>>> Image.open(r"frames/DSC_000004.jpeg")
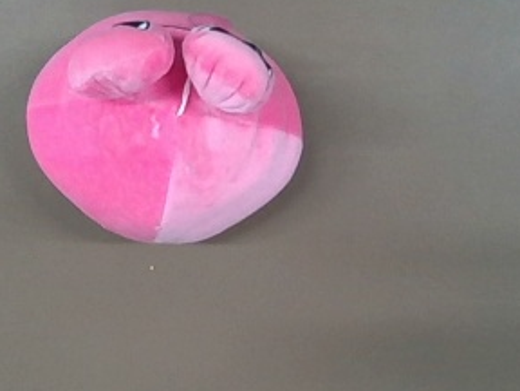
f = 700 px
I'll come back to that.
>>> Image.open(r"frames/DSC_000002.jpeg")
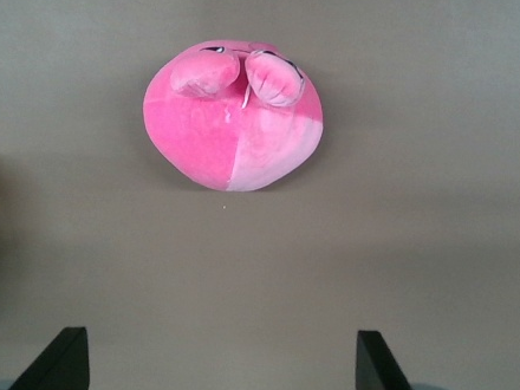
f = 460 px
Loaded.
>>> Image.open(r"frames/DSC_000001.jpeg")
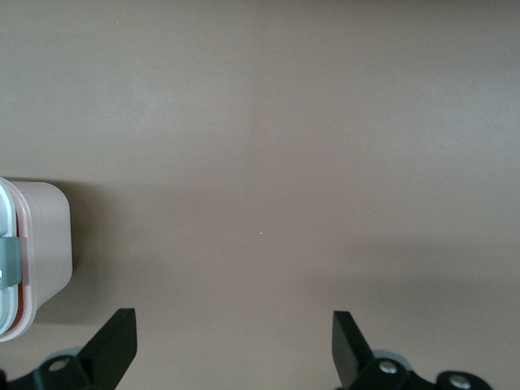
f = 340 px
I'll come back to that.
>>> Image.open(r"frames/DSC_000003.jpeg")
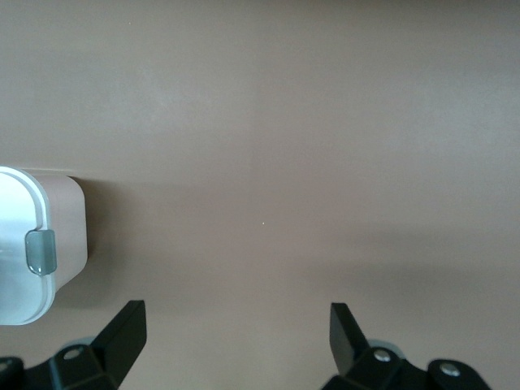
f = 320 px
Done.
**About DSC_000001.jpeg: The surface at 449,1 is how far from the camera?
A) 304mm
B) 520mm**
B)

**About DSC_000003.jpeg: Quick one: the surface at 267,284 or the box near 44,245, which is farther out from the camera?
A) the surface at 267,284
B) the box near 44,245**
A)

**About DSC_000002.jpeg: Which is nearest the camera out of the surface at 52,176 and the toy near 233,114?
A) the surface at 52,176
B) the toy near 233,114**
B)

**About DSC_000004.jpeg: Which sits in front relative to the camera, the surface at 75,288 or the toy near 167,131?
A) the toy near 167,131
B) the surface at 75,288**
A)

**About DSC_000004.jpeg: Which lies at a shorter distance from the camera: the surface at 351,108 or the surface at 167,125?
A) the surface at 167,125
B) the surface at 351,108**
A)

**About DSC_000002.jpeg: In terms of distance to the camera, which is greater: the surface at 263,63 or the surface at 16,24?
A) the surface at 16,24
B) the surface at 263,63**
A)

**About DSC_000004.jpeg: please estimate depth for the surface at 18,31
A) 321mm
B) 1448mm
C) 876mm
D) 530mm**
D)

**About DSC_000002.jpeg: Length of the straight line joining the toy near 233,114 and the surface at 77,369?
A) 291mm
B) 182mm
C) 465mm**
A)

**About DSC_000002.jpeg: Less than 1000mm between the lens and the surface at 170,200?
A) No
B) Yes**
B)

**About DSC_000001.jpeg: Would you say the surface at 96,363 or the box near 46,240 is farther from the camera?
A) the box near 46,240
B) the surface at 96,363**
A)

